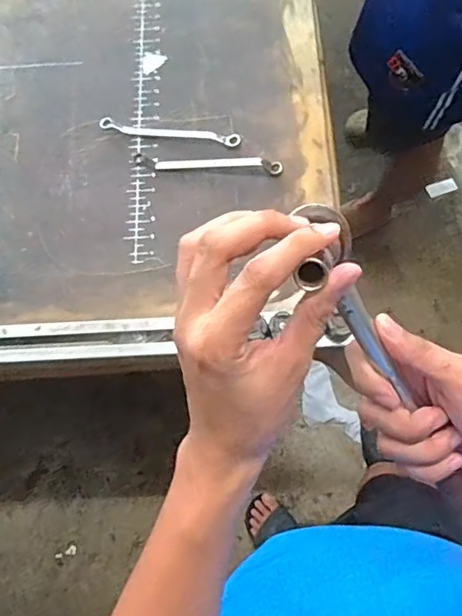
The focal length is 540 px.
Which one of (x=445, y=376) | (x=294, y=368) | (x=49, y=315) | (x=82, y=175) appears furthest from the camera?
(x=82, y=175)

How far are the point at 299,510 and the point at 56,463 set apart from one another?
66.3 cm

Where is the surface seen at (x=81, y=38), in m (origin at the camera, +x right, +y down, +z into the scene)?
(-0.244, -0.438, 0.874)

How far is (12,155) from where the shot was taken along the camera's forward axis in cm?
80.9

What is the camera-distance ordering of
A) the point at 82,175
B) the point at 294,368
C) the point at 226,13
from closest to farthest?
the point at 294,368 → the point at 82,175 → the point at 226,13

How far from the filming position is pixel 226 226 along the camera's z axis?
10.61 inches

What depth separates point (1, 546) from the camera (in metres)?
1.464

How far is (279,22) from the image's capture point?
878 mm

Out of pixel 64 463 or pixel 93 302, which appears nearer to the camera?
pixel 93 302

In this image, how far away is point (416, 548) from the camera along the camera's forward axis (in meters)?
0.550

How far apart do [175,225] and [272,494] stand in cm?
91.4

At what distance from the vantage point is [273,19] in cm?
87.9

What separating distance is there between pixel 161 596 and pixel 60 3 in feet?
3.023

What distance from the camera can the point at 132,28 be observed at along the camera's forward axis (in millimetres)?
877

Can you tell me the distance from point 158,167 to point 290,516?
3.339ft

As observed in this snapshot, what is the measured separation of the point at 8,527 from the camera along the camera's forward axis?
4.818 feet

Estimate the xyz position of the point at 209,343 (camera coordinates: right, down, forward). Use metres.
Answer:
(-0.010, 0.017, 0.263)

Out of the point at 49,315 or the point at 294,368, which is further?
the point at 49,315

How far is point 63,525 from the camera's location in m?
1.471

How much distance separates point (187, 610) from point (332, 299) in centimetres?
21.9

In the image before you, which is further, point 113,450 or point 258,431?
point 113,450

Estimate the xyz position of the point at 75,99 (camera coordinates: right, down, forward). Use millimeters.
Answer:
(-241, -323, 836)

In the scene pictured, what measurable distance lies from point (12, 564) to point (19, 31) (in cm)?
129.9
